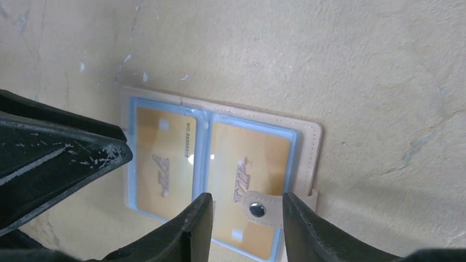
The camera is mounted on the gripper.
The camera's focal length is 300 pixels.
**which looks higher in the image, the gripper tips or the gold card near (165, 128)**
The gold card near (165, 128).

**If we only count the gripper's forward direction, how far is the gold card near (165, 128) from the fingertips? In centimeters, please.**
8.0 centimeters.

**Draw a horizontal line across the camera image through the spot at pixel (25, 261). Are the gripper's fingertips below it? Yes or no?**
No.

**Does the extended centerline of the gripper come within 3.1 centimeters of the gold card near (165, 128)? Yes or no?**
No.

